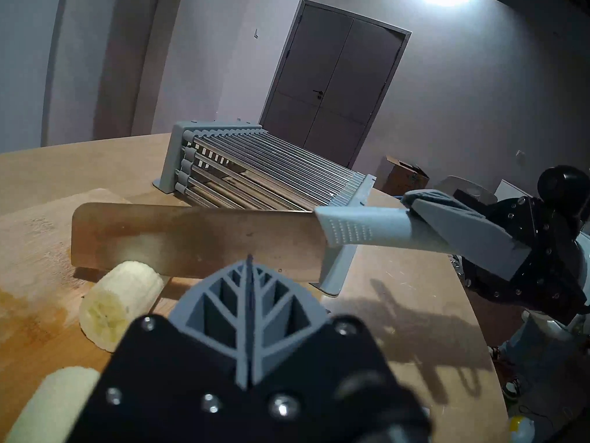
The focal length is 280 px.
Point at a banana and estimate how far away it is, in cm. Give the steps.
Position in the image: (124, 294)
Endpoints: (87, 337), (149, 266)
Size in pixels = sqrt((149 - 87)**2 + (337 - 266)**2) = 94 px
Actual size ~ 5.1 cm
Distance = focal length * actual size / size in pixels = 280 * 5.1 / 94 = 15.2 cm
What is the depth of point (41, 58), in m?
1.07
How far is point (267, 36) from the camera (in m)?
3.44
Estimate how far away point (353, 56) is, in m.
3.68
